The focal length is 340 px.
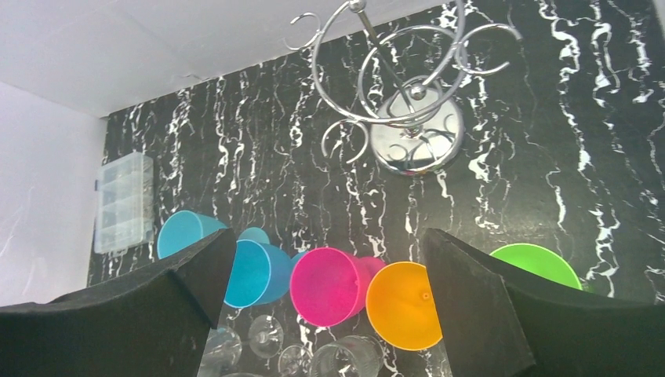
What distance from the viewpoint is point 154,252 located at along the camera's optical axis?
2.329 feet

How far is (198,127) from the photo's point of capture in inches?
29.00

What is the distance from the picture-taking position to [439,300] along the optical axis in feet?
0.42

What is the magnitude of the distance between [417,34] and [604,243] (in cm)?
41.0

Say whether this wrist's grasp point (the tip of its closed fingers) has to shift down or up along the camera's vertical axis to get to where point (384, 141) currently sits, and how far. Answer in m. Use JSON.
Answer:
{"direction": "up", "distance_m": 0.097}

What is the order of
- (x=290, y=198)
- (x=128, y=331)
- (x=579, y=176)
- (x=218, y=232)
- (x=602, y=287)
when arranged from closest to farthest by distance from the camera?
(x=128, y=331)
(x=218, y=232)
(x=602, y=287)
(x=579, y=176)
(x=290, y=198)

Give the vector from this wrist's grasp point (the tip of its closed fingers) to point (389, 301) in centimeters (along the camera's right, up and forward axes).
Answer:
(6.8, -9.9, 21.4)

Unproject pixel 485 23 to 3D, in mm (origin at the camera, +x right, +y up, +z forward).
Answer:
(238, 263, 526)

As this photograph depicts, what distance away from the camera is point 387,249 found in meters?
0.52

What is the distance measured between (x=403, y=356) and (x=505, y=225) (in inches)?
9.04

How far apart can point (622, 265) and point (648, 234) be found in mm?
46

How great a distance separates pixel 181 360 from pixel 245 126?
62.8 cm

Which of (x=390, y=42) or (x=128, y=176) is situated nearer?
(x=390, y=42)

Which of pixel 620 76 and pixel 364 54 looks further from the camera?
pixel 364 54

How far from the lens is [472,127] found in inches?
19.73

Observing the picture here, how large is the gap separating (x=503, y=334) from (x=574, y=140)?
469 mm

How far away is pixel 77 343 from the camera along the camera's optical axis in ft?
0.19

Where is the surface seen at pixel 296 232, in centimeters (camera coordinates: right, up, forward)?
(-6.4, -7.0, 58.5)

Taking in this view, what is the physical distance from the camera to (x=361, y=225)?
540mm

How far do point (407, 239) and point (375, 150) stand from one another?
149 mm

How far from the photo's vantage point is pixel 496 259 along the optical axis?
0.10m

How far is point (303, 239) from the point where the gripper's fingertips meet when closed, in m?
0.43

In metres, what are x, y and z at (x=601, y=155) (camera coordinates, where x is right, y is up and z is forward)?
(0.342, 0.046, 0.428)

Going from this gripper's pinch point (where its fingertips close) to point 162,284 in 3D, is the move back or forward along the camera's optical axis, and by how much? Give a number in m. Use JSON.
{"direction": "back", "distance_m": 0.062}

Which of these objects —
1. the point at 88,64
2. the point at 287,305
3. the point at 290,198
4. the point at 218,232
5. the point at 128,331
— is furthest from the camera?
the point at 88,64

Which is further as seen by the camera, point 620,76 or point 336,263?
point 620,76

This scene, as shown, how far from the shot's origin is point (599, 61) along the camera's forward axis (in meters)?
0.45
